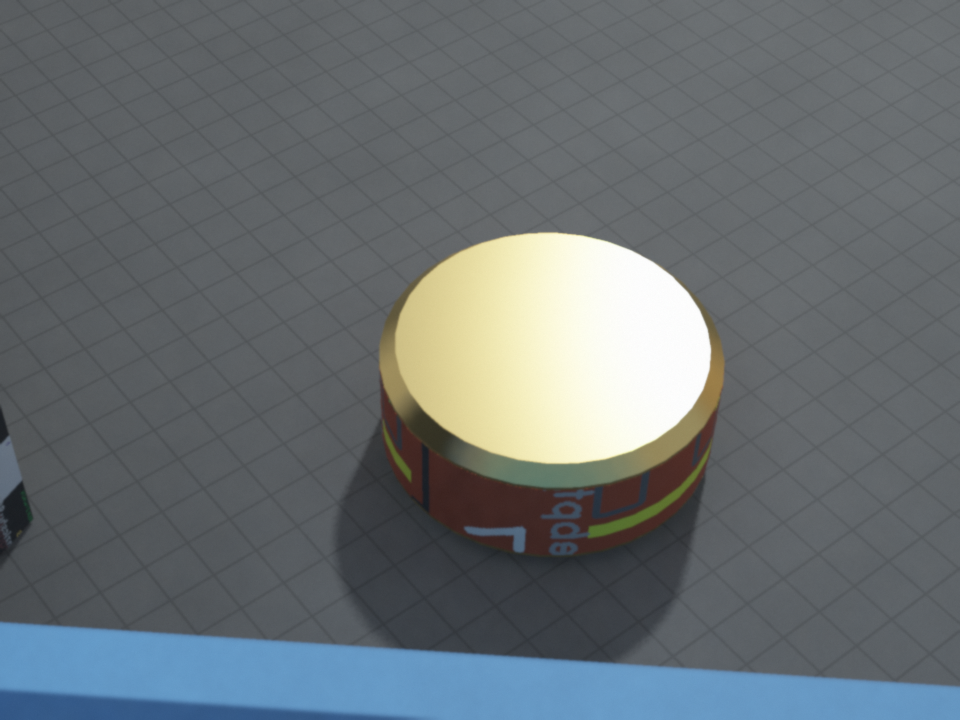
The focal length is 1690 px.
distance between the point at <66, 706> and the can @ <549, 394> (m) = 0.22
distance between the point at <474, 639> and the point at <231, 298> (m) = 0.13
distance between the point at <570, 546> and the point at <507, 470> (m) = 0.03
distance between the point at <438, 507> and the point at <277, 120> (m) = 0.17
